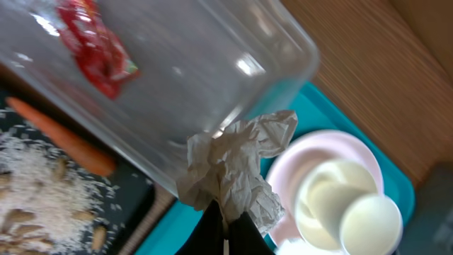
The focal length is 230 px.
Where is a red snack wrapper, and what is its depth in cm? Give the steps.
Pixel: (107, 66)
Endpoints: (74, 57), (112, 32)
Apparent span = sqrt((112 - 74)^2 + (57 - 32)^2) = 45 px
True span: about 4.7 cm
Distance from the camera = focal length * true span / apparent span = 230 * 4.7 / 45 = 24.0 cm
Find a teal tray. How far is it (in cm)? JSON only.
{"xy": [320, 115], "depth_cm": 32.6}
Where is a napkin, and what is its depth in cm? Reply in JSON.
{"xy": [230, 171], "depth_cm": 9.3}
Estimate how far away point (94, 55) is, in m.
0.240
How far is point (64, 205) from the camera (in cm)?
26.4
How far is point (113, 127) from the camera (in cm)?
27.3
